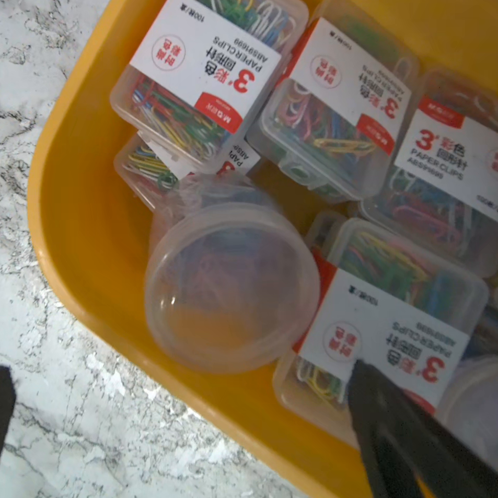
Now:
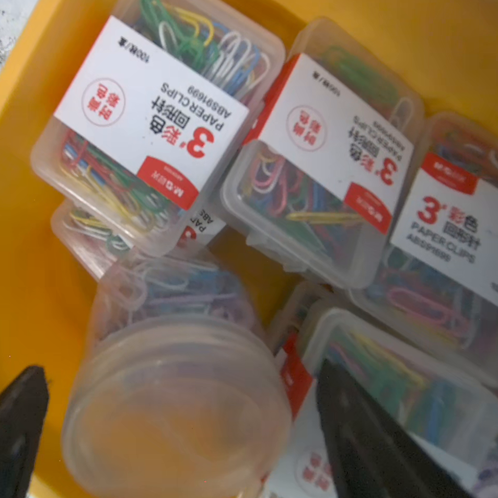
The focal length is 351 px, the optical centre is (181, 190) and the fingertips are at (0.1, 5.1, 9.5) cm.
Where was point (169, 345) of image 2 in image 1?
[225, 222]
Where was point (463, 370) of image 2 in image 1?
[457, 265]
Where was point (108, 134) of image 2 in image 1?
[172, 76]
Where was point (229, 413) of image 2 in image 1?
[272, 275]
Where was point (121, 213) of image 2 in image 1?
[178, 143]
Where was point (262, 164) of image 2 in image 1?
[290, 104]
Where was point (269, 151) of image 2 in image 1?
[296, 92]
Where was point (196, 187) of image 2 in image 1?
[241, 116]
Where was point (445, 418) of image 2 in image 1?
[443, 303]
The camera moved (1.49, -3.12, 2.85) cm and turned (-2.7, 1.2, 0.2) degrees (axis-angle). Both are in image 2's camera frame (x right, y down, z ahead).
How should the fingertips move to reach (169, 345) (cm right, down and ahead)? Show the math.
Match in image 1: (225, 222)
Lens distortion: small
Corrected for the turn = (225, 222) rotated by (2.7, -1.2, -0.2) degrees = (218, 205)
Shift in y = 205 - 345 = -140 px
Pixels from centre = 205 - 190 = 15 px
Depth = (focal length * move down - pixels from centre * move ahead) / shift = (351 * (-3.12) - 15 * 2.85) / (-140) = (-1095.12 - 42.75) / (-140) = -1137.87 / (-140) = 8.1 cm
Right of the camera ~ -0.3 cm
Down from the camera ~ 3.4 cm
From the fingertips = (right, down, depth) - fingertips = (-0.3, 3.4, 8.1) - (0.1, 5.1, 9.5) = (-0.4, -1.7, -1.4) cm
Between the fingers? no
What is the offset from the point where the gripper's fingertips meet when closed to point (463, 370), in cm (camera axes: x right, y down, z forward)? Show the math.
Match in image 1: (457, 265)
Lens distortion: small
Corrected for the turn = (457, 265) rotated by (2.7, -1.2, -0.2) degrees = (443, 246)
Shift in y = 246 - 370 = -124 px
Pixels from centre = 246 - 190 = 56 px
Depth = (focal length * move down - pixels from centre * move ahead) / shift = (351 * (-3.12) - 56 * 2.85) / (-124) = (-1095.12 - 159.6) / (-124) = -1254.72 / (-124) = 10.1 cm
Right of the camera ~ 8.1 cm
Down from the camera ~ 4.9 cm
From the fingertips = (right, down, depth) - fingertips = (8.1, 4.9, 10.1) - (0.1, 5.1, 9.5) = (8.0, -0.2, 0.6) cm
Between the fingers? no
